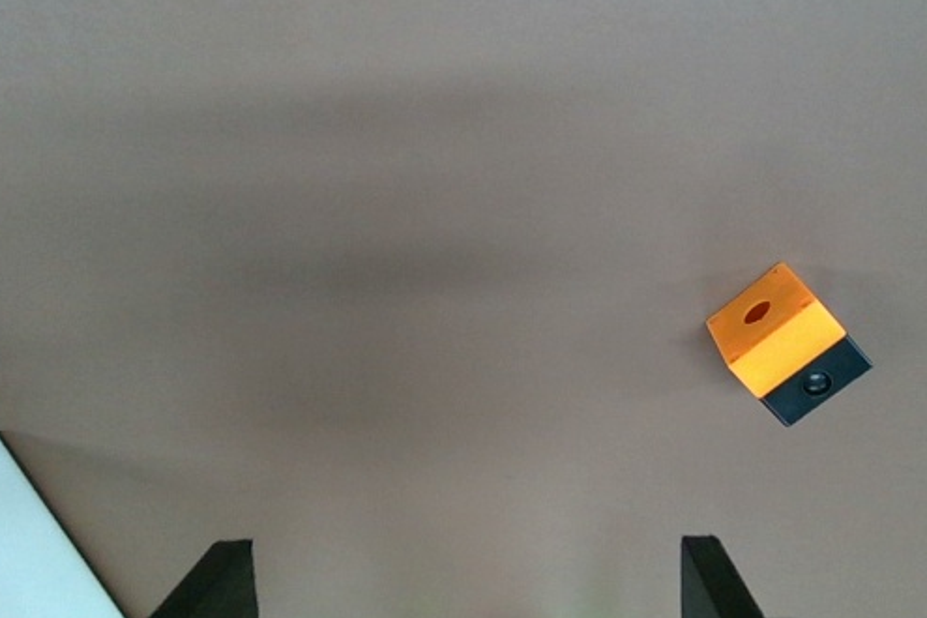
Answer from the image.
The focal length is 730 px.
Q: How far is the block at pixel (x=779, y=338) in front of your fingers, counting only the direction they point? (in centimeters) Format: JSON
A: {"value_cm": 29.8}
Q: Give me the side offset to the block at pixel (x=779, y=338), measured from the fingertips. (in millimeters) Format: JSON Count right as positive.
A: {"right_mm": 183}
